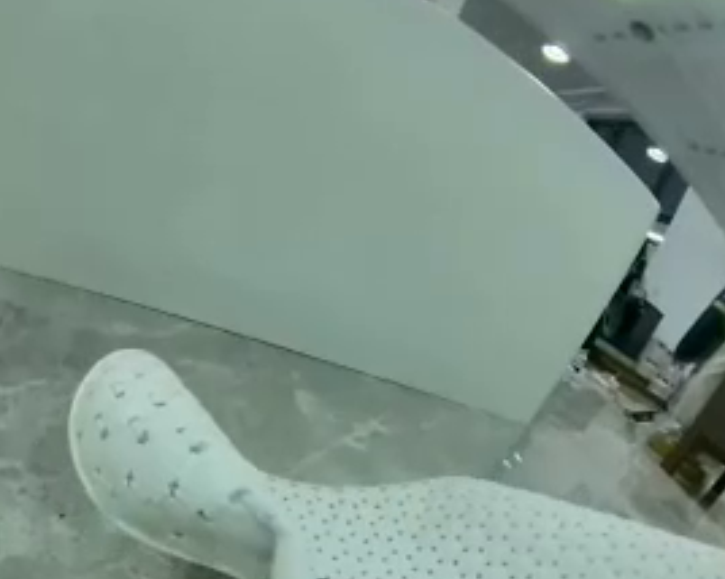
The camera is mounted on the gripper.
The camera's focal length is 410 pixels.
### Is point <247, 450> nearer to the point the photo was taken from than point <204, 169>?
yes

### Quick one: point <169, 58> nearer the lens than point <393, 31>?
yes

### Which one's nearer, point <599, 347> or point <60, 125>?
point <60, 125>

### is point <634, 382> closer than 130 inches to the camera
no

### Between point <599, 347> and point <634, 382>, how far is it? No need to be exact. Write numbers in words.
thirty-five inches

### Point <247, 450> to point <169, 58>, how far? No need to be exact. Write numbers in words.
nineteen inches

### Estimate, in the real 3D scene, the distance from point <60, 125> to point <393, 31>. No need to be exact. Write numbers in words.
eighteen inches

